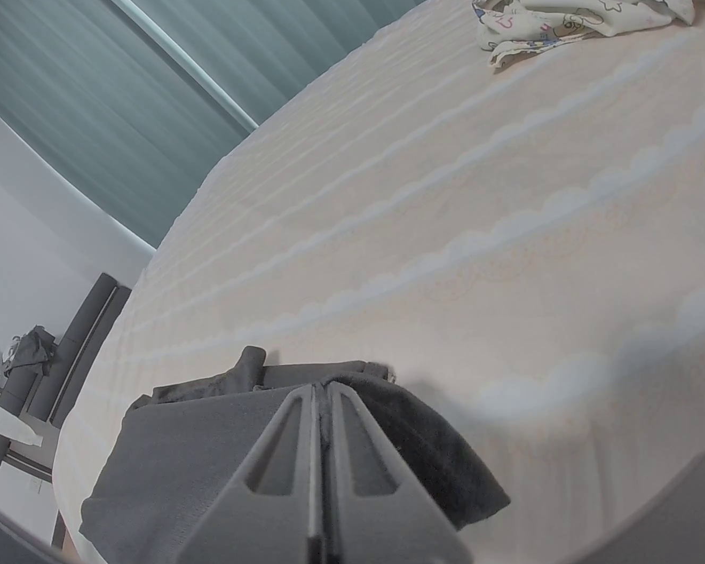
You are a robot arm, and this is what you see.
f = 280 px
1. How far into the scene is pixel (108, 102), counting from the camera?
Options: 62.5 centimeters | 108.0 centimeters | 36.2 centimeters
108.0 centimeters
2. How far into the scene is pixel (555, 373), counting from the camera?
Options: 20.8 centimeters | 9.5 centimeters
9.5 centimeters
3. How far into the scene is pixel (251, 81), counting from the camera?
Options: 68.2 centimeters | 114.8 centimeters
114.8 centimeters
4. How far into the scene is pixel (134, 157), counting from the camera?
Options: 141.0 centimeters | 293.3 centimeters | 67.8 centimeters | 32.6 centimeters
141.0 centimeters
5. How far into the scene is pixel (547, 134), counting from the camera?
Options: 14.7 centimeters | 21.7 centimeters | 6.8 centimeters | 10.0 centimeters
14.7 centimeters
